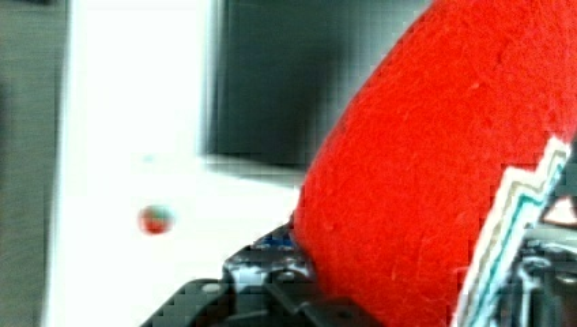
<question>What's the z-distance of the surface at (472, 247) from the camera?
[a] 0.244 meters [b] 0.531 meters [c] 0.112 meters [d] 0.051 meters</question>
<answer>c</answer>
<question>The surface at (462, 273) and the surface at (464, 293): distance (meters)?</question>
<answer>0.006 meters</answer>
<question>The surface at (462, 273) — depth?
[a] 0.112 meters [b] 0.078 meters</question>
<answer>a</answer>
